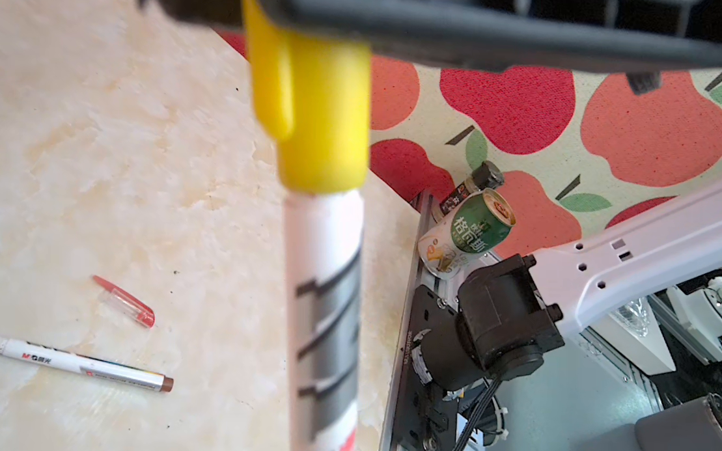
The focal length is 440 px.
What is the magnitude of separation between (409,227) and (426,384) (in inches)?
9.09

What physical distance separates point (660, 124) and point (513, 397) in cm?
38.0

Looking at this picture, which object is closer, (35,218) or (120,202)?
(35,218)

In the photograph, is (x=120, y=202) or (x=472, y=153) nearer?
(x=120, y=202)

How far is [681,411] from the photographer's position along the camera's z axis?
0.667 meters

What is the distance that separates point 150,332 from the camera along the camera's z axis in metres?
0.301

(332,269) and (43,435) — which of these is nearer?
(332,269)

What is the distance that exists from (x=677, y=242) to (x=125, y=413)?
0.409 meters

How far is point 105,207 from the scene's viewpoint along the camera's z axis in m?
0.332

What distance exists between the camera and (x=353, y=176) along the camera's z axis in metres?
0.049

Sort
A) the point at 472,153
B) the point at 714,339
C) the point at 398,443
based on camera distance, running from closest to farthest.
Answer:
the point at 398,443 < the point at 472,153 < the point at 714,339

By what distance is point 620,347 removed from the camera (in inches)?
33.29

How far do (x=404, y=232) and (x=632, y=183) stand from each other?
333 mm

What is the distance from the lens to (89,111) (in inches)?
14.75

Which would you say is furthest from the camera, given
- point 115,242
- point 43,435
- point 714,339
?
point 714,339

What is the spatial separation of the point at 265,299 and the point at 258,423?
0.105 m

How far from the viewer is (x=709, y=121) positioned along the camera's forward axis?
604 mm

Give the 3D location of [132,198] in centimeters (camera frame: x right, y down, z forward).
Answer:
(-19.4, -2.1, 35.3)

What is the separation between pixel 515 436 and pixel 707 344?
918 mm

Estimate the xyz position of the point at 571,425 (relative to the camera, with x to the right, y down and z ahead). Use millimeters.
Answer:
(278, 252, 603)

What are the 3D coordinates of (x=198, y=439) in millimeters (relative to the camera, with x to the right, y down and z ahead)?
(-112, 137, 283)

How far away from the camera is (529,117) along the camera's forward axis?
635mm

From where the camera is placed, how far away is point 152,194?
0.368 m
